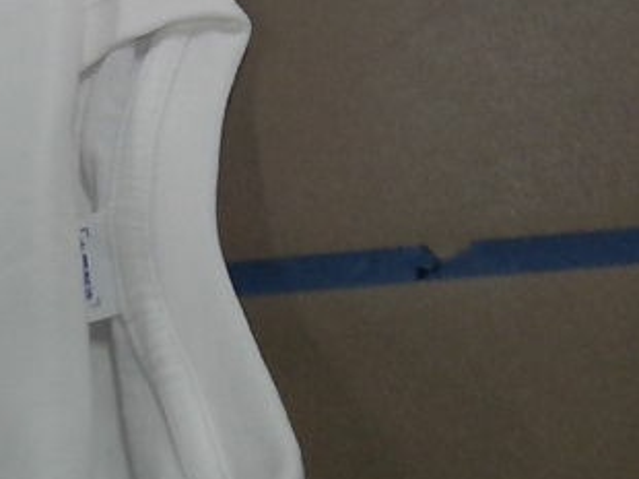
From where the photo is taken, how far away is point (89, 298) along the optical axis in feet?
0.699

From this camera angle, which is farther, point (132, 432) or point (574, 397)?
point (574, 397)

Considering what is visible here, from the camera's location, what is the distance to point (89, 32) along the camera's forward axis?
0.243 metres

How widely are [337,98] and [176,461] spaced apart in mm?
115

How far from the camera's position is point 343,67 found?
270mm

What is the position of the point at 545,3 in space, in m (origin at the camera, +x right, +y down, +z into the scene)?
(0.064, -0.068, 0.281)

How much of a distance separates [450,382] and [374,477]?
2.9 centimetres

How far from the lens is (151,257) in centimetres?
21.6

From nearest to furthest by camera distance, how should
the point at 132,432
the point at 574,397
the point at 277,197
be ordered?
1. the point at 132,432
2. the point at 574,397
3. the point at 277,197

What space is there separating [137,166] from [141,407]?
0.059 metres

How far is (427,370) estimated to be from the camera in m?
0.226

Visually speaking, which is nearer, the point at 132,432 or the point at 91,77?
the point at 132,432

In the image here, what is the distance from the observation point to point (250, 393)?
0.199 m

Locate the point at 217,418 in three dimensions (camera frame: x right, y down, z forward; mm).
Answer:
(-21, 37, 198)

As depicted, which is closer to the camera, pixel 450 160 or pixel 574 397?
pixel 574 397

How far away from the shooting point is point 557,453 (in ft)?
0.715

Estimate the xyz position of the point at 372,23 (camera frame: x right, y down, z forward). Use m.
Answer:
(0.015, -0.062, 0.277)

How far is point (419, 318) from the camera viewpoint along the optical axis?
0.232 m

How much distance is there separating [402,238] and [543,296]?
0.036m

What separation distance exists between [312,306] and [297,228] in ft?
0.075

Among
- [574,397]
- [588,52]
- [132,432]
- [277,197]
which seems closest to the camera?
[132,432]

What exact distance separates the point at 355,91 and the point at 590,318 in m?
0.086

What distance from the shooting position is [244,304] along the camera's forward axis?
23.4cm
